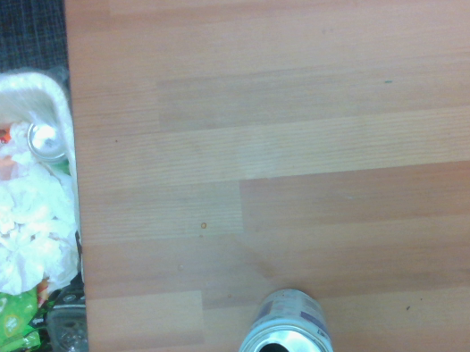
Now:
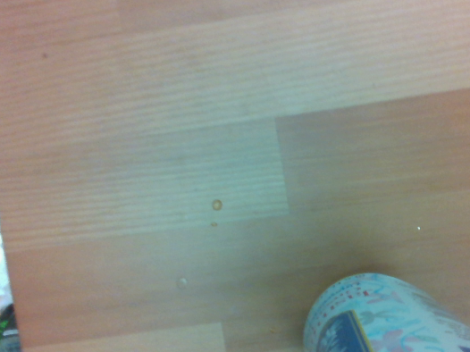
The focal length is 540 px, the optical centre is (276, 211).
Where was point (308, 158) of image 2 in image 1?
[255, 203]
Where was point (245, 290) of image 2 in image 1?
[216, 274]
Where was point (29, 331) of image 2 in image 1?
[91, 290]
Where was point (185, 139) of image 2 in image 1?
[189, 189]
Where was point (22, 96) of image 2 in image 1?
[102, 160]
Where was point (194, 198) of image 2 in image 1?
[191, 221]
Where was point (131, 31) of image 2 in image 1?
[164, 130]
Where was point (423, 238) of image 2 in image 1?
[315, 250]
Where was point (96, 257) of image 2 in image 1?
[134, 251]
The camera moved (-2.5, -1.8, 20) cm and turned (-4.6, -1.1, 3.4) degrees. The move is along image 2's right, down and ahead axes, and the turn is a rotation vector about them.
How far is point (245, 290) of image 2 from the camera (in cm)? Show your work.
In image 1: (216, 274)
Lens distortion: small
With the camera's turn undone = (216, 274) rotated by (4.6, 1.1, -3.4) degrees = (229, 233)
Disparity in y = 233 - 290 = -57 px
Pixels from centre = 233 - 211 = 22 px
Depth = (focal length × move down - pixels from centre × move ahead) / disparity = (540 × (-1.8) - 22 × 20) / (-57) = (-972 - 440) / (-57) = -1412 / (-57) = 24.8 cm
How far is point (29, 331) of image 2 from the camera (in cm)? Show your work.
In image 1: (91, 290)
Lens distortion: small
With the camera's turn undone = (91, 290) rotated by (4.6, 1.1, -3.4) degrees = (108, 256)
Disparity in x = 108 - 29 = 79 px
Pixels from centre = 108 - 276 = -168 px
Depth = (focal length × move right - pixels from centre × move ahead) / disparity = (540 × (-2.5) - (-168) × 20) / 79 = (-1350 - (-3360)) / 79 = 2010 / 79 = 25.4 cm
